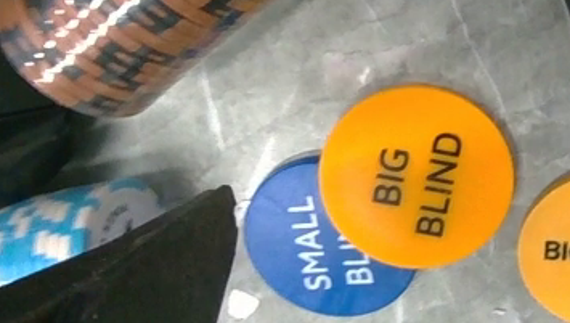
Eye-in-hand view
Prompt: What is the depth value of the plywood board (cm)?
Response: No plywood board in this image.

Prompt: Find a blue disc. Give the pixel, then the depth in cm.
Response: (310,249), 19.4 centimeters

